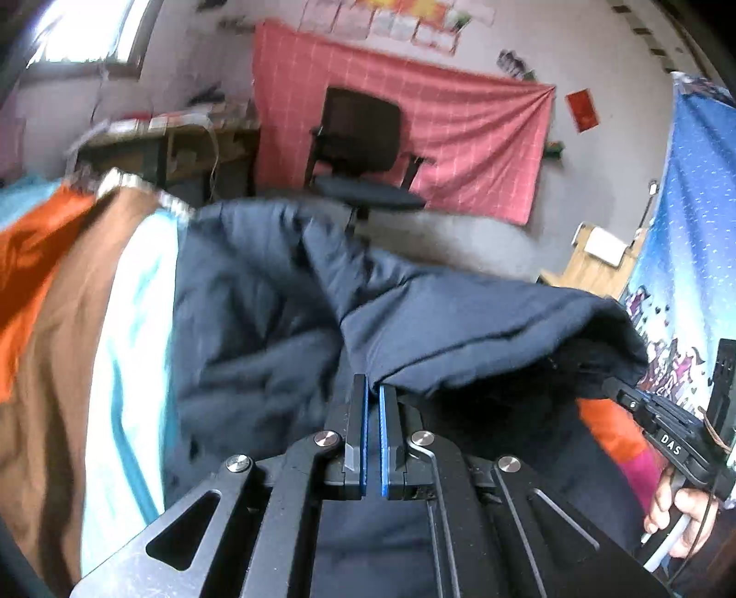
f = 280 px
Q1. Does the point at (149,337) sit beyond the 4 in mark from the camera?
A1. yes

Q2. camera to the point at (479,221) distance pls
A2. I'd say 1771 mm.

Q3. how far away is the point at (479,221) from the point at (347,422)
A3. It comes to 1953 mm.

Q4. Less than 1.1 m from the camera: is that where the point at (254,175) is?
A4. no

